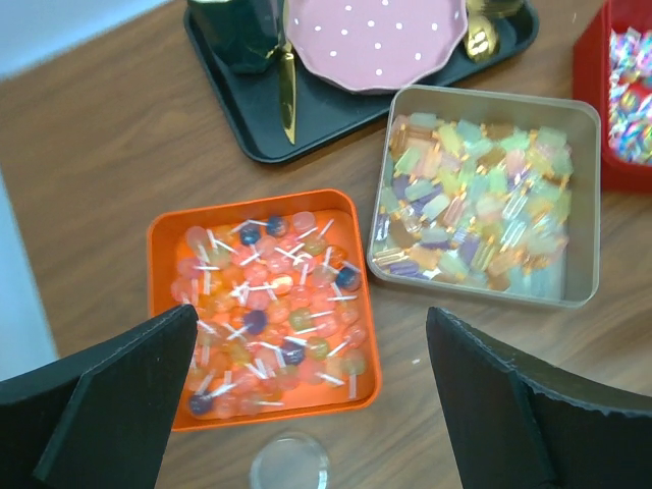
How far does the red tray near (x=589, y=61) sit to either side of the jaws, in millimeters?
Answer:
Around 264 mm to the right.
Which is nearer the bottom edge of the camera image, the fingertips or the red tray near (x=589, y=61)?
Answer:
The fingertips are nearer the bottom of the camera image than the red tray near (x=589, y=61).
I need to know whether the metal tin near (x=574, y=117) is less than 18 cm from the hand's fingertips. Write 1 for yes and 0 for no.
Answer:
0
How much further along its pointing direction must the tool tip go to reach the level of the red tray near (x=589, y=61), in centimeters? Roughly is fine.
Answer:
Close to 31 cm.
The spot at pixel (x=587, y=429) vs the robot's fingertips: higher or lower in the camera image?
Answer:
In the camera image, the spot at pixel (x=587, y=429) appears lower than the robot's fingertips.
